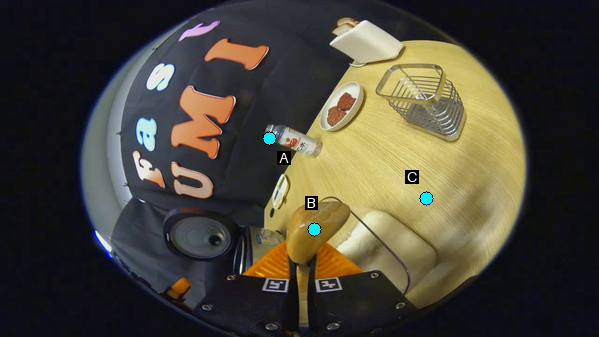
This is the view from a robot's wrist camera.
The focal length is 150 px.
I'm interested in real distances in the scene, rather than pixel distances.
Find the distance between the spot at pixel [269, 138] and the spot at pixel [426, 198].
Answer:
647 mm
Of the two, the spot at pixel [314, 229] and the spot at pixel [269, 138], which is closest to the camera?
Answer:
The spot at pixel [314, 229]
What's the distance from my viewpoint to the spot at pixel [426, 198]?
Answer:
143 mm
